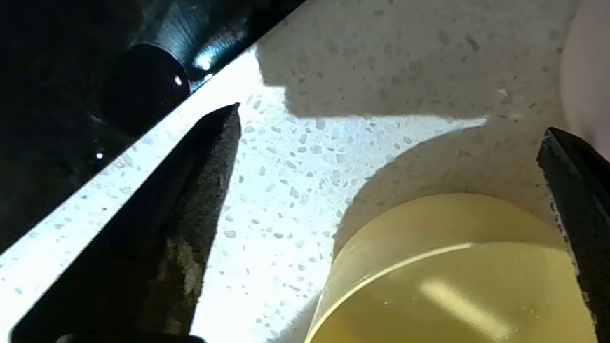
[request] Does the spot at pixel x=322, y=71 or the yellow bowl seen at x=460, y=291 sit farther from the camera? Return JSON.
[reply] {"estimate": "yellow bowl seen at x=460, y=291"}
